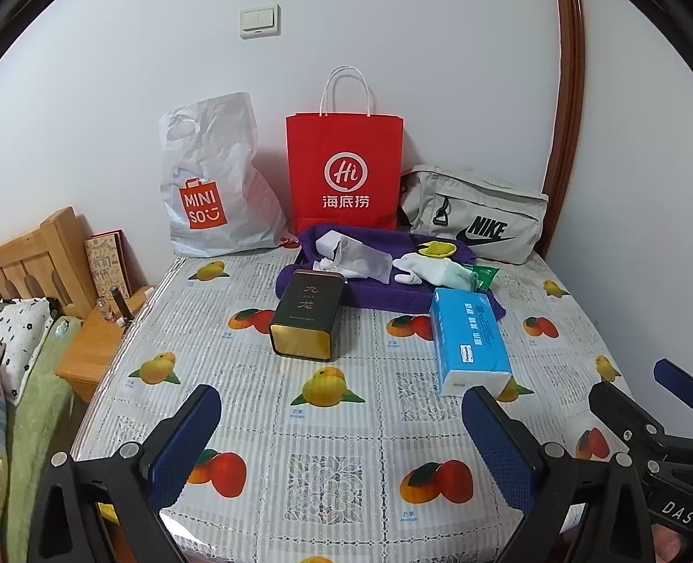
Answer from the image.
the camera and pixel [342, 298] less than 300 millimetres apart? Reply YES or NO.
NO

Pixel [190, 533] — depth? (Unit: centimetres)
17.7 centimetres

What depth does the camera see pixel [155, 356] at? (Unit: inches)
14.2 inches

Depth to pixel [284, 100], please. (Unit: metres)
0.563 metres

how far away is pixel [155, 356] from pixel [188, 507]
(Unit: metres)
0.237 metres

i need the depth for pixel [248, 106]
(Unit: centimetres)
43.7 centimetres

